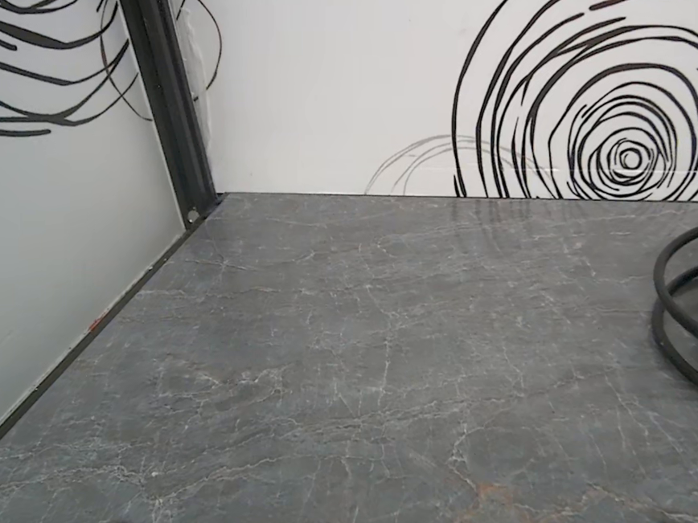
distance from camera to pixel x=468, y=41: 0.47 meters
distance from camera to pixel x=363, y=100: 0.52 meters
distance from camera to pixel x=380, y=178: 0.55 meters
distance from camera to pixel x=615, y=233: 0.41 meters
distance from camera to pixel x=33, y=80: 0.41 meters
distance from camera to pixel x=332, y=437: 0.29 meters
